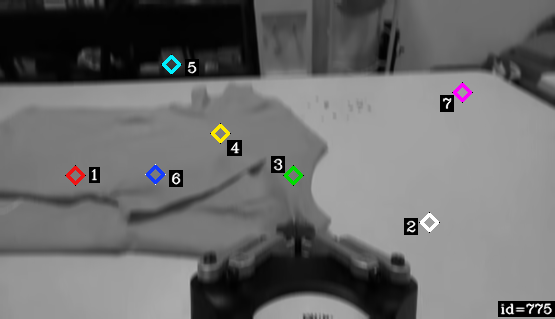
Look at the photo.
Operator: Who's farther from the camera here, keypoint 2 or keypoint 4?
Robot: Keypoint 4.
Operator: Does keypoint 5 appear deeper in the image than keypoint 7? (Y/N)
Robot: Y.
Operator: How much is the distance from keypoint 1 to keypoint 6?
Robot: 104 mm.
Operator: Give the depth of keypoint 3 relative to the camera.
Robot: 322 mm.
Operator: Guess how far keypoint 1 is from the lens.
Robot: 346 mm.
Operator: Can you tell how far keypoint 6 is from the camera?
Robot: 338 mm.
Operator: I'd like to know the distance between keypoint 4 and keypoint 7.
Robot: 419 mm.
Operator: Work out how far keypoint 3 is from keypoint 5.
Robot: 1815 mm.
